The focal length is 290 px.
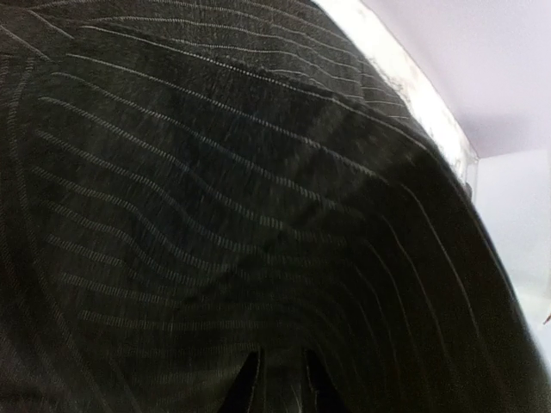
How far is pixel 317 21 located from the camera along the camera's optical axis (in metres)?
0.167

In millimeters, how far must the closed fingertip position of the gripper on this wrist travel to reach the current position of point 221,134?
90

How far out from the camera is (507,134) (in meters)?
0.429

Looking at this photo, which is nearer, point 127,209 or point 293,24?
point 127,209

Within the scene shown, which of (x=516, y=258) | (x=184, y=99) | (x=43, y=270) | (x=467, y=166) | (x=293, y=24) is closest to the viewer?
(x=43, y=270)

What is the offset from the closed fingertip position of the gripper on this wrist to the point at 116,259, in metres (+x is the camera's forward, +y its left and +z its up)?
(0.002, 0.062, 0.036)

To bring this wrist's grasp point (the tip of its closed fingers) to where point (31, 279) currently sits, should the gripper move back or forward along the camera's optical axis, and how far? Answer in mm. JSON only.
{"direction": "back", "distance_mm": 18}

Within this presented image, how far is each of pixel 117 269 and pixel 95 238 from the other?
1.4 cm

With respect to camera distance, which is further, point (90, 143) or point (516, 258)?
point (516, 258)

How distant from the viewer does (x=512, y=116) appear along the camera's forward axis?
370mm

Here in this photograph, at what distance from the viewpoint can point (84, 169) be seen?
0.288ft

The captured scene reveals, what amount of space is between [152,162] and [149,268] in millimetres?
40

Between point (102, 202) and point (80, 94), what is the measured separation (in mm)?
43

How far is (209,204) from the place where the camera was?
0.113 metres

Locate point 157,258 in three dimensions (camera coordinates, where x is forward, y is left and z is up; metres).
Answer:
(0.104, 0.048, -0.018)

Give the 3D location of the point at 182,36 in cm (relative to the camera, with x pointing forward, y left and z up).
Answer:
(10.7, 4.3, 7.7)

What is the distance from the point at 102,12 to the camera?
87mm

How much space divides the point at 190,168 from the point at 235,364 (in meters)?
0.087

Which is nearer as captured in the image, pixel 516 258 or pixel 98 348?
pixel 98 348

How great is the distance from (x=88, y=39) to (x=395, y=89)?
26.0 centimetres

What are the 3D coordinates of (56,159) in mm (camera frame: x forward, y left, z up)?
(82, 81, 19)

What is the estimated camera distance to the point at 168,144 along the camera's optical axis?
103mm

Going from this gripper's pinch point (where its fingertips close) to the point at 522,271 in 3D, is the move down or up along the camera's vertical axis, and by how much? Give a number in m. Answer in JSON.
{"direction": "down", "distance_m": 0.029}

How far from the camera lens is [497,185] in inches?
15.14

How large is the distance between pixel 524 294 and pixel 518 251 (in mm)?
62

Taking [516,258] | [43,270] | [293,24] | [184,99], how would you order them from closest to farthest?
[43,270] < [184,99] < [293,24] < [516,258]

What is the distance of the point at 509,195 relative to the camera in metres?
0.359
